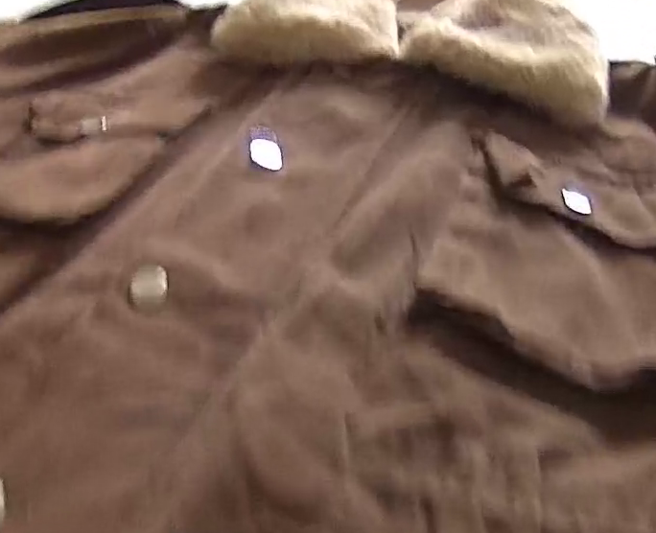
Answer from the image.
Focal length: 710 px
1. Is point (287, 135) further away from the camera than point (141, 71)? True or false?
false
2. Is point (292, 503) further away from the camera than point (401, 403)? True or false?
false
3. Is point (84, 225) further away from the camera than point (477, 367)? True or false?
true
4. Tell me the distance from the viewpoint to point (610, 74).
approx. 44.6 cm
